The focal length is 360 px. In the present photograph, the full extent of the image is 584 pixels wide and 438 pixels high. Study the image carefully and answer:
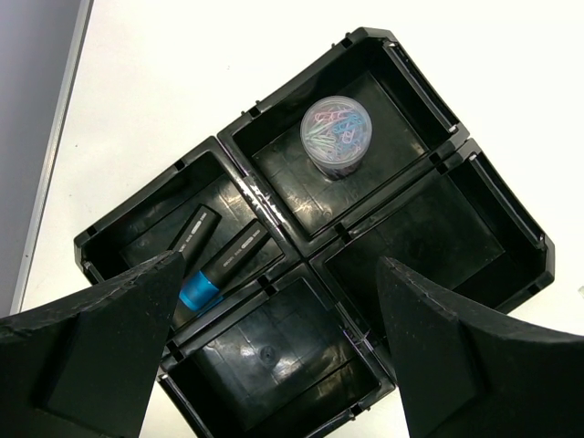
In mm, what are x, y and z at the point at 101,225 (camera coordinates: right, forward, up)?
(-151, 282, -3)

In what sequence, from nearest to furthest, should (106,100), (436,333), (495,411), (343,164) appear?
(495,411) < (436,333) < (343,164) < (106,100)

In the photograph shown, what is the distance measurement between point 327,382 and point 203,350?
4.89 inches

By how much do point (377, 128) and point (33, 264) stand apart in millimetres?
378

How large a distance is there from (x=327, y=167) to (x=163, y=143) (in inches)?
6.68

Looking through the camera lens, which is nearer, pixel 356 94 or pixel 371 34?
pixel 371 34

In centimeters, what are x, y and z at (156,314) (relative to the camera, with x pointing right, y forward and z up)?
(-4.7, 12.4, -3.2)

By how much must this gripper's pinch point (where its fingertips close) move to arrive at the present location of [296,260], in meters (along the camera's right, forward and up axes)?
(0.009, 0.122, -0.012)

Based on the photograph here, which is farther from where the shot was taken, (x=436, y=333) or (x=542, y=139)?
(x=542, y=139)

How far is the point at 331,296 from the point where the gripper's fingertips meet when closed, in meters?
0.132

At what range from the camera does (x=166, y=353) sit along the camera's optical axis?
0.278 metres

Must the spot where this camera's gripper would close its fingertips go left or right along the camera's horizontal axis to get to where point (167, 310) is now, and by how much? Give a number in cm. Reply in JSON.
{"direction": "left", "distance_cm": 4.1}

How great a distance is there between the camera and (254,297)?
0.273 meters

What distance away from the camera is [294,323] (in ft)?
1.142

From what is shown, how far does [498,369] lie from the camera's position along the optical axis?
61 mm

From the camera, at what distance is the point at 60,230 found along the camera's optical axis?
367 millimetres

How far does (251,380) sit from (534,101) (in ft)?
1.258

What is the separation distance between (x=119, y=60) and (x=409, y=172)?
1.022 feet

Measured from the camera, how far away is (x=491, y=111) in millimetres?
341

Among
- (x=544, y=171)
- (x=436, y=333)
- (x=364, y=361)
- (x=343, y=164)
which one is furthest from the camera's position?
(x=544, y=171)

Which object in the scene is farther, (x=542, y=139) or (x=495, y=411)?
(x=542, y=139)

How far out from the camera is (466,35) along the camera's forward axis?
34.4 cm

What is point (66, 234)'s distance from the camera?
36.7cm

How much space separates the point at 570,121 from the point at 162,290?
15.44 inches

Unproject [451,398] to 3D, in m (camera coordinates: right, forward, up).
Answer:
(0.036, 0.079, -0.039)

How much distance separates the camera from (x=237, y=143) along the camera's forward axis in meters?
0.290

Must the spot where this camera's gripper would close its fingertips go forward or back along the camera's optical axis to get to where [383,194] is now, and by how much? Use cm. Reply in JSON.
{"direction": "forward", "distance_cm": 12.0}
